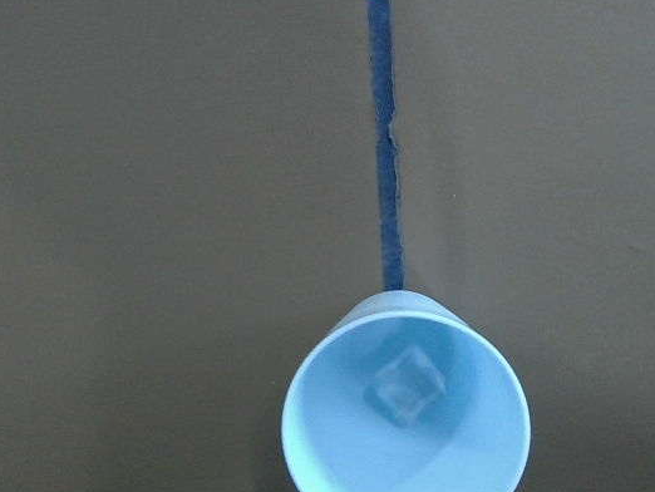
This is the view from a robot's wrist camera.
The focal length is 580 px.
<question>Is the surface at (489, 311) nearer than 10 cm to the camera or not? Return a boolean.</question>
<answer>False</answer>
<question>Give me the depth of the surface at (221, 175). Answer in cm.</question>
<answer>26.0 cm.</answer>
<question>Using depth, how far is the surface at (203, 202) from the surface at (397, 452), in cm?</question>
<answer>13.5 cm.</answer>
<question>Please tell me the depth of the surface at (77, 8) as seen from the camera. Answer in cm.</question>
<answer>25.7 cm.</answer>
